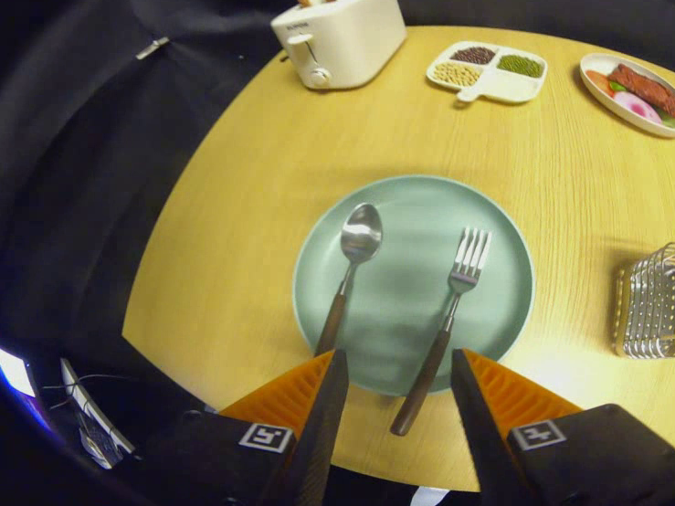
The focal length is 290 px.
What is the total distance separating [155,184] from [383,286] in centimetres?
63.8

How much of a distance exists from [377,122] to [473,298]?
275mm

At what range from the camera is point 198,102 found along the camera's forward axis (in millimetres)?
616

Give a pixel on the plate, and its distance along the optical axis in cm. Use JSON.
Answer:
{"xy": [413, 330], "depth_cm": 23.4}

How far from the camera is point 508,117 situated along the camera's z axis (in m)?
0.274

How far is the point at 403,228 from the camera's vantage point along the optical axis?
26.8 cm

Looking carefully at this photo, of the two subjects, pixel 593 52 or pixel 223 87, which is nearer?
pixel 593 52

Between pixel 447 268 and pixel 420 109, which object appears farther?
pixel 420 109

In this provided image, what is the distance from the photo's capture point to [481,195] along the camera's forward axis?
0.750ft

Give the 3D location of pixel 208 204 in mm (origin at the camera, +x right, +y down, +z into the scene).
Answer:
(-197, -78, 406)

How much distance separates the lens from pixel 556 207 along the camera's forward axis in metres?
0.219

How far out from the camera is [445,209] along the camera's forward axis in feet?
0.841

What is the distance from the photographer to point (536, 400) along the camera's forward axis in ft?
0.252

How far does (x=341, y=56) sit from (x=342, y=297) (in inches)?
14.33

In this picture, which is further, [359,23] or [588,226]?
[359,23]

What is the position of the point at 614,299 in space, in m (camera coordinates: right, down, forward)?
(0.233, 0.054, 0.166)

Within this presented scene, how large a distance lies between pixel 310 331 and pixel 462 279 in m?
0.142

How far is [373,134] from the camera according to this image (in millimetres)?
338
